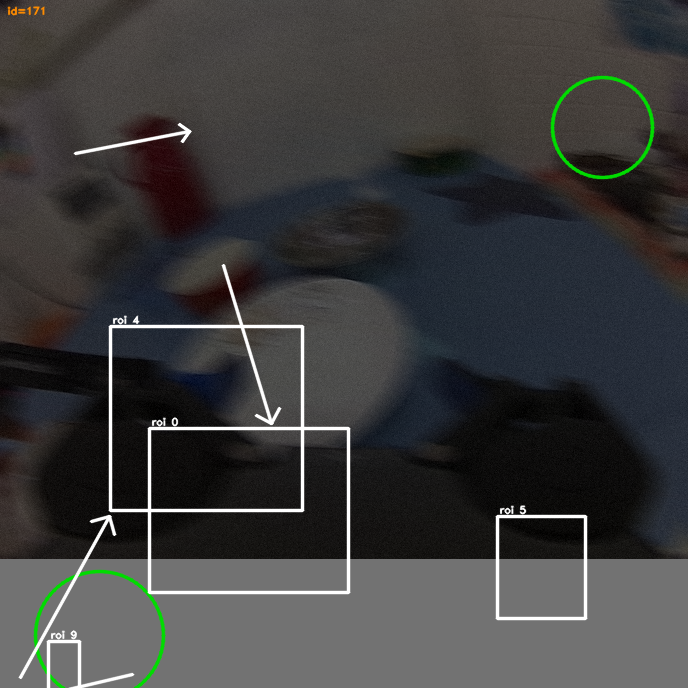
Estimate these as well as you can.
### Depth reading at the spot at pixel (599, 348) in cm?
approx. 17.8cm

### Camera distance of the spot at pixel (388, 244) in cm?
approx. 29.6cm

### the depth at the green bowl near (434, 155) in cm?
approx. 54.4cm

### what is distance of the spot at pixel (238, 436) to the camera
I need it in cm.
approx. 6.1cm

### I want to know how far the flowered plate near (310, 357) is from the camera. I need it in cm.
approx. 25.3cm

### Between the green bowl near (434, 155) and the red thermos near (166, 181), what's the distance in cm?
approx. 57.9cm

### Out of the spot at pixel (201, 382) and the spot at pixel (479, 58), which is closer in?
the spot at pixel (201, 382)

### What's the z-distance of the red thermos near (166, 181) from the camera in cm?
approx. 62.7cm

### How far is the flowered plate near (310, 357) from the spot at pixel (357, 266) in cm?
approx. 9.8cm

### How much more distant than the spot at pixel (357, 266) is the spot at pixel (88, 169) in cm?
approx. 33.5cm

